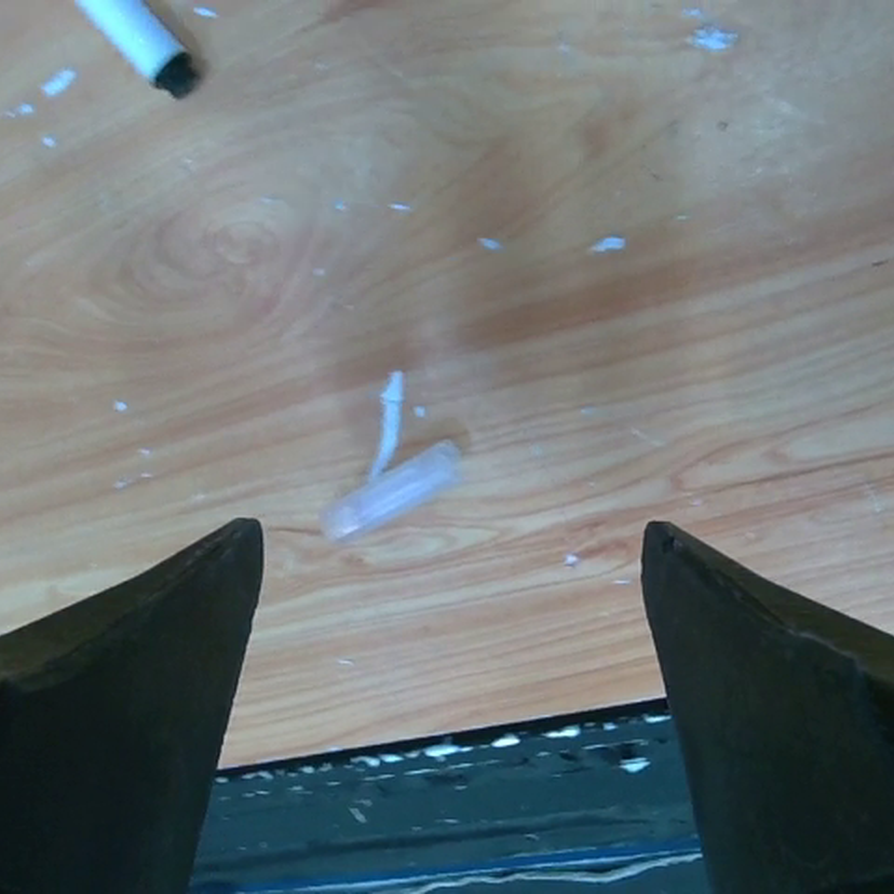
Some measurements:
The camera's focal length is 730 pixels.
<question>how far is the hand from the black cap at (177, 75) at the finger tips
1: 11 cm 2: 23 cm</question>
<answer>1</answer>
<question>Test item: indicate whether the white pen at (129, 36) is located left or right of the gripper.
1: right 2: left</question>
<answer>2</answer>
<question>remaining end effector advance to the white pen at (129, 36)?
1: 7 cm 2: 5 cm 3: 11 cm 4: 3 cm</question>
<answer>1</answer>
